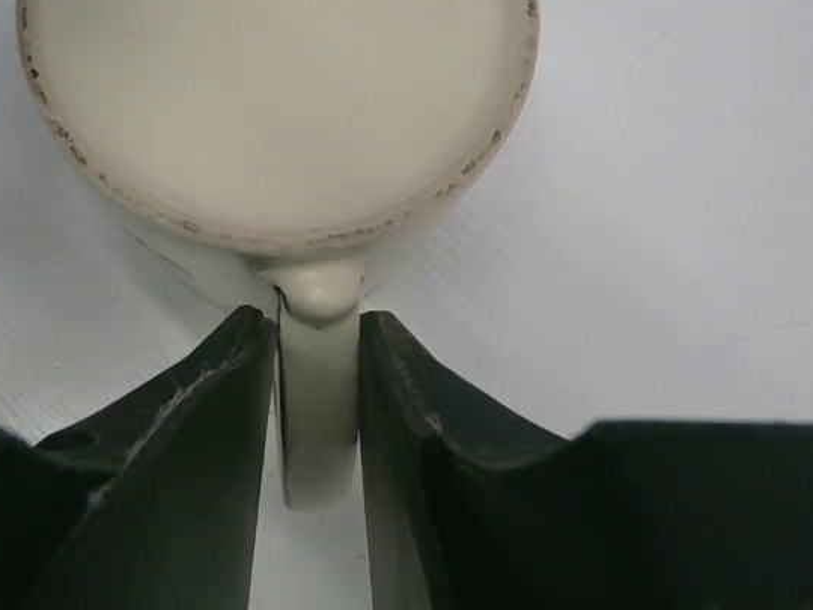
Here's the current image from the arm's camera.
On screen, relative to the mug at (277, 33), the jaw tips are lower.
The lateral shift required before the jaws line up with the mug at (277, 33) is 0.6cm to the left.
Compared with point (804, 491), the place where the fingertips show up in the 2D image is higher.
